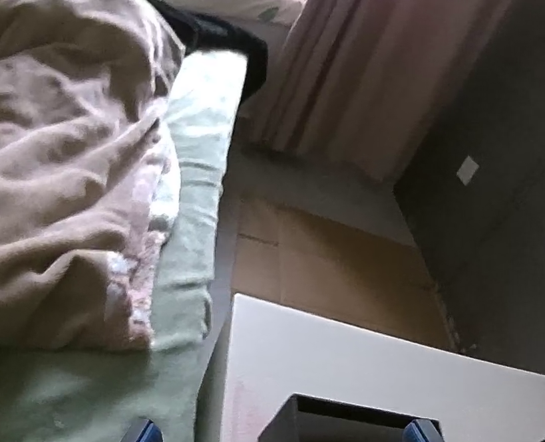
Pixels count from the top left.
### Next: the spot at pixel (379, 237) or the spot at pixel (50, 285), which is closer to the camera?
spot at pixel (50, 285)

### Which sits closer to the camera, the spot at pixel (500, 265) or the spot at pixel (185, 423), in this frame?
spot at pixel (185, 423)

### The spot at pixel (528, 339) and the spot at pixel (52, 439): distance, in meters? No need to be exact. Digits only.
1.01

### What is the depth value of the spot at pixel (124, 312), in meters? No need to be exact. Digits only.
0.25

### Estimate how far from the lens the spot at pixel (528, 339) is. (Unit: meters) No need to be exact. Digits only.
0.83

